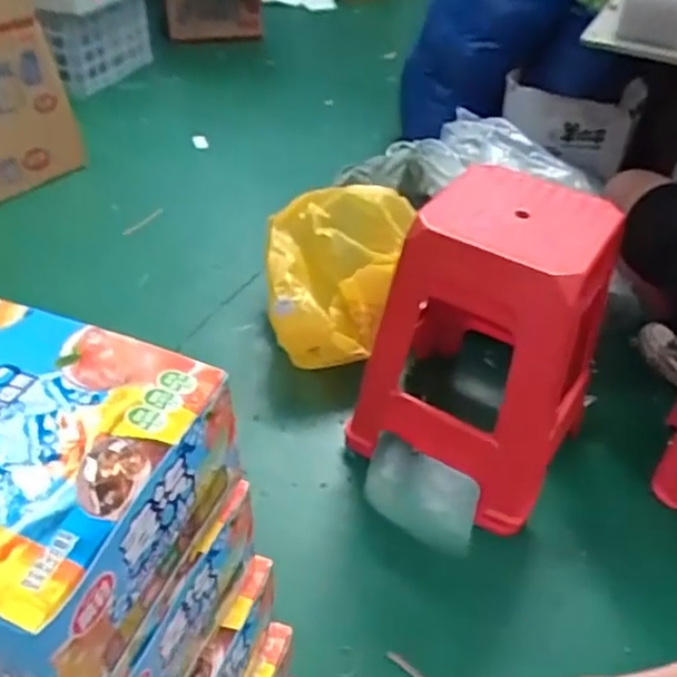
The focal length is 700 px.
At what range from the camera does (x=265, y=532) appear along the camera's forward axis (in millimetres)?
1255

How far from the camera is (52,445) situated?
12.55 inches

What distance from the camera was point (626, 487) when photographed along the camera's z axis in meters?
1.34

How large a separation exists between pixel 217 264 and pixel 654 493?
114.0 cm

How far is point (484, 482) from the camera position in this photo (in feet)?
3.91

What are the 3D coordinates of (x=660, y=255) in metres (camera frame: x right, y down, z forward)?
(0.576, -0.148, 1.259)

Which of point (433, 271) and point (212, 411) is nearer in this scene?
point (212, 411)

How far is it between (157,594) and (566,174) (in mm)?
1584

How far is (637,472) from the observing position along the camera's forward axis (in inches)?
53.71

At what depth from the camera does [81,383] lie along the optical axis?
35.0 centimetres

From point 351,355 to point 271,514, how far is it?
355 millimetres

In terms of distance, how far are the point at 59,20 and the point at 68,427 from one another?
2661 mm

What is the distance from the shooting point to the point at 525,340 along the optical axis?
3.476 ft

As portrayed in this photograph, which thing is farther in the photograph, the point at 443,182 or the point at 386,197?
the point at 443,182

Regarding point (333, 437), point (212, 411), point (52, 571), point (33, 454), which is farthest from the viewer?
point (333, 437)

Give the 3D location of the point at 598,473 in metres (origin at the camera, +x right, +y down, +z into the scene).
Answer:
(0.504, 0.262, 1.367)

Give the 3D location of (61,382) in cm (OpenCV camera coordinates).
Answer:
(-13.8, 2.2, 35.0)

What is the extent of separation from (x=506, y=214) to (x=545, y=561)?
625 mm

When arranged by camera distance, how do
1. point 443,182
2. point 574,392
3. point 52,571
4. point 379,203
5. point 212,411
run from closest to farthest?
1. point 52,571
2. point 212,411
3. point 574,392
4. point 379,203
5. point 443,182

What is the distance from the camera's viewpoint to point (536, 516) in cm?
129.7

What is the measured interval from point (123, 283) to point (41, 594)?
179.1 cm

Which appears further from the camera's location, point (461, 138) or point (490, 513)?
point (461, 138)

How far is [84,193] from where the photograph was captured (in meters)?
1.91
